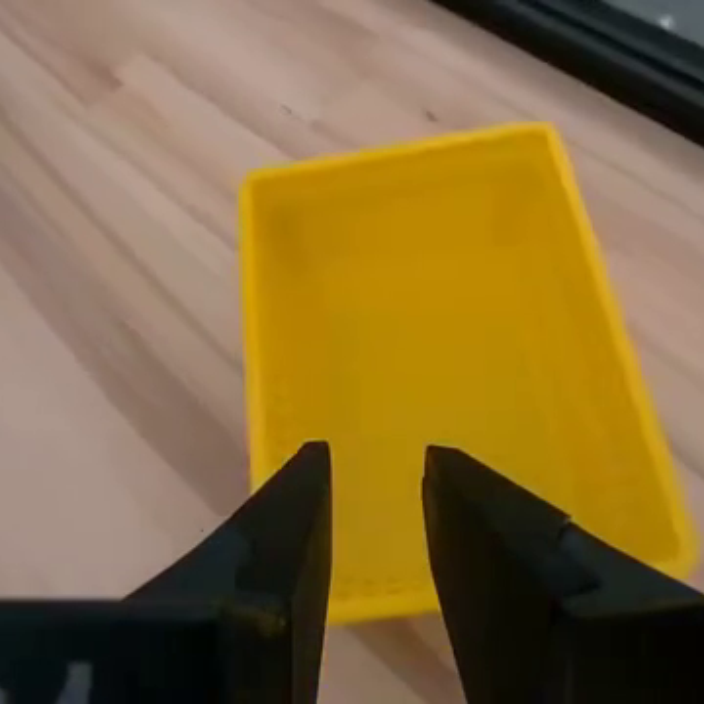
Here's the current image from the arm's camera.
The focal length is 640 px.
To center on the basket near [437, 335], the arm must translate right.
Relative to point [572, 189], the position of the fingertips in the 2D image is lower.
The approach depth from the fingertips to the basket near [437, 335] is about 148 millimetres.
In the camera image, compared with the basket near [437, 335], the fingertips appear lower.
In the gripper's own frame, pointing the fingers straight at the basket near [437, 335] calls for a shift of 34 millimetres right and 27 millimetres down.
